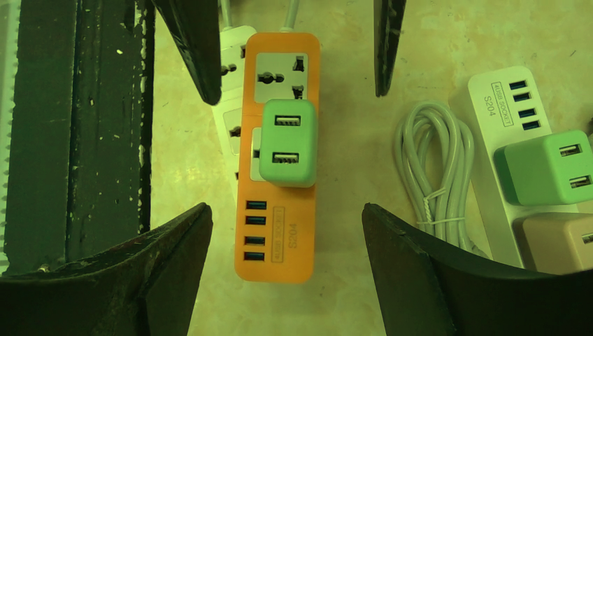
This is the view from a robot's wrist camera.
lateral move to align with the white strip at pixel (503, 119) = 154 millimetres right
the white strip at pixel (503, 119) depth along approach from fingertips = 86 millimetres
